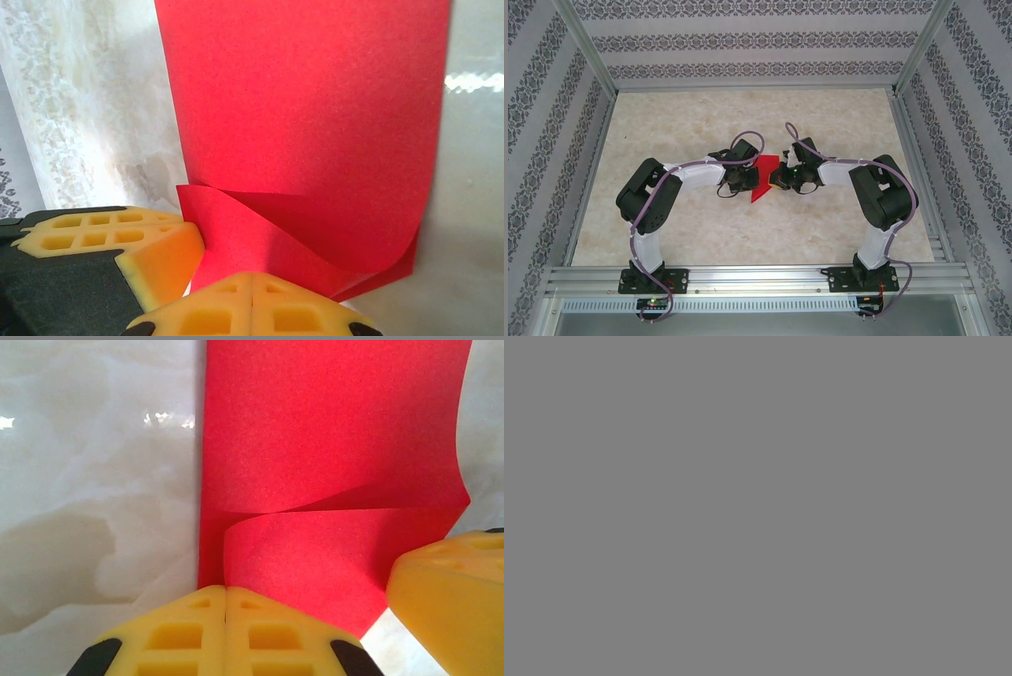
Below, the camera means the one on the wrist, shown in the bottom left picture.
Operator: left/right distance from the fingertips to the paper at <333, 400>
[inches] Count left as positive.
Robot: -1.2
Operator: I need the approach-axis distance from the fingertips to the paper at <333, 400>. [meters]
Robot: 0.026
